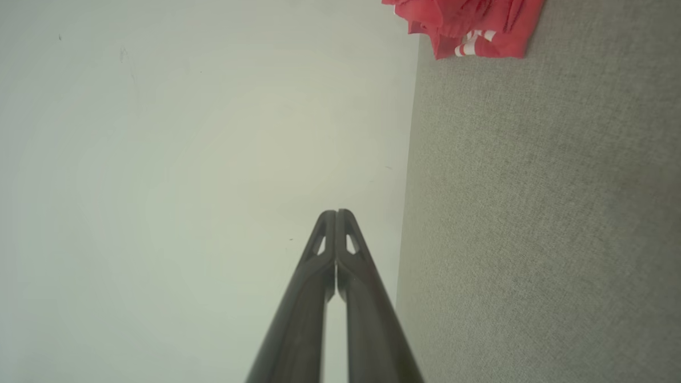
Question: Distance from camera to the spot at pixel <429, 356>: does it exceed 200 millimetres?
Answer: yes

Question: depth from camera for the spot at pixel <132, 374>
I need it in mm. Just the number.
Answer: 760

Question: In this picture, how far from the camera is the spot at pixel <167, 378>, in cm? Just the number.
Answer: 77.5

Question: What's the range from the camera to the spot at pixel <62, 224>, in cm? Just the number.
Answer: 60.6

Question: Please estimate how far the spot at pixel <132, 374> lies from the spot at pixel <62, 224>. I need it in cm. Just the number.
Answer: 47.9

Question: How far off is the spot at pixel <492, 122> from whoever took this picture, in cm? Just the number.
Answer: 22.7

